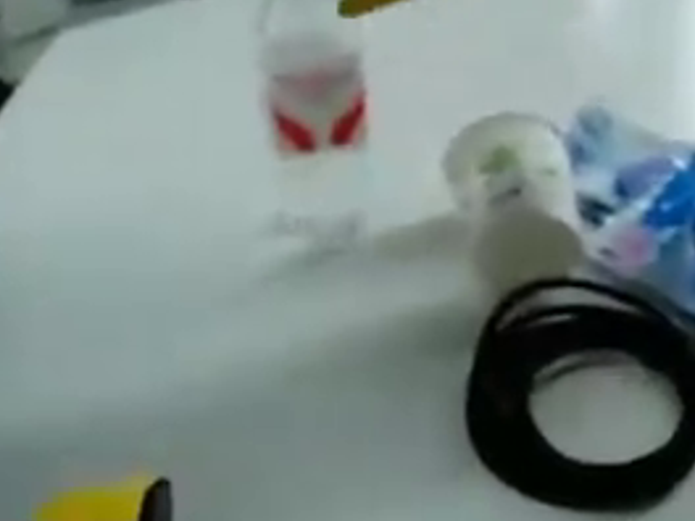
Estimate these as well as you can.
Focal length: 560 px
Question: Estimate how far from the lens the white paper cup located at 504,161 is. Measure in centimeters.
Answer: about 27.6 cm

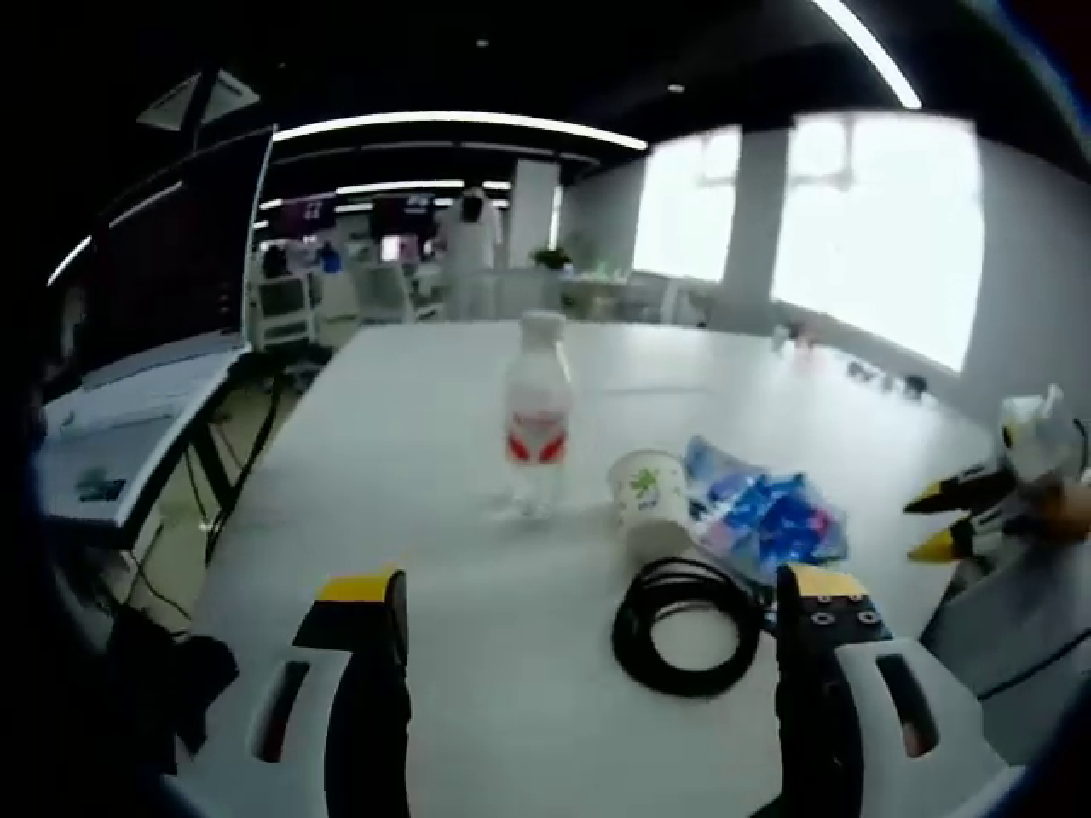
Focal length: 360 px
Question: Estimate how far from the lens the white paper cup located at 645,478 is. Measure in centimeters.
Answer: about 29.1 cm

